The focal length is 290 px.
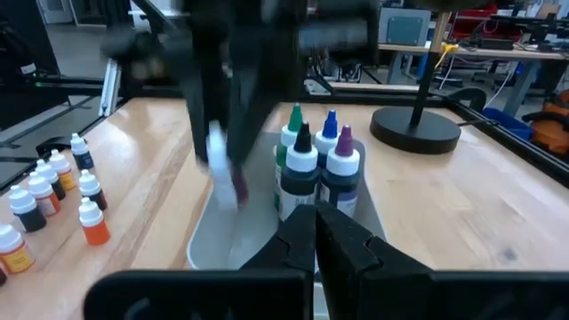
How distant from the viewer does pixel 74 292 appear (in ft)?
0.761

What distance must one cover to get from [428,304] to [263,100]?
15.5 centimetres

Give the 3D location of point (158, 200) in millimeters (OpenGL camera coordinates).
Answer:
(-149, -45, -337)

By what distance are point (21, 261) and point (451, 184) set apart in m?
0.478

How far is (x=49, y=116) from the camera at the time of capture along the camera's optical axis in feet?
8.177

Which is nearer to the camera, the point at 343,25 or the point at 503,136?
the point at 343,25

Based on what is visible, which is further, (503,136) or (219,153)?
(503,136)

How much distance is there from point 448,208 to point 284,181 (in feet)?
0.714

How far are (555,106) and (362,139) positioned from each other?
266.8cm

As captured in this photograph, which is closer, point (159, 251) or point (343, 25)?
point (343, 25)

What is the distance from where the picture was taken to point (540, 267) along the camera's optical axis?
277mm

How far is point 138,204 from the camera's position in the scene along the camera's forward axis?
329mm

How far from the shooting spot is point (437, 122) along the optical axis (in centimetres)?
52.3

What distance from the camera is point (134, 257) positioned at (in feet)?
0.868

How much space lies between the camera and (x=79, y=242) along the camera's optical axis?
276mm

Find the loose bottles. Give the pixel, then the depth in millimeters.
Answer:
(53, 200), 304 millimeters

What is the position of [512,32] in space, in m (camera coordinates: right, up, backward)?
(2.590, 1.476, -3.277)

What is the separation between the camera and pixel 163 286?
0.118 feet
